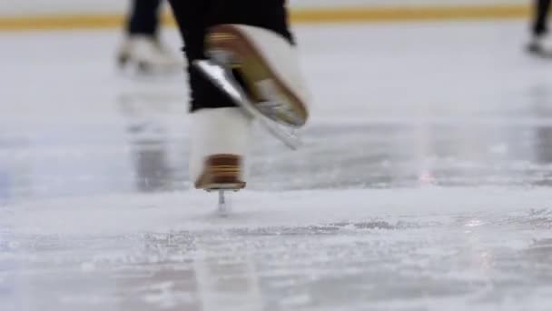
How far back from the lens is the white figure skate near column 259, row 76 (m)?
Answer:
2.894 meters.
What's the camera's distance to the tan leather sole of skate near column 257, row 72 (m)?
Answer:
2.891 meters.
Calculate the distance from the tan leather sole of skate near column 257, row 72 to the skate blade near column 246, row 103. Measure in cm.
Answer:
6.2 centimeters.
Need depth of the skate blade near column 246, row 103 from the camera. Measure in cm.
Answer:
292.4 centimeters.
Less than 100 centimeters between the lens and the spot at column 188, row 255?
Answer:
No.
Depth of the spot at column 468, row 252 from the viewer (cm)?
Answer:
274.4 centimeters.
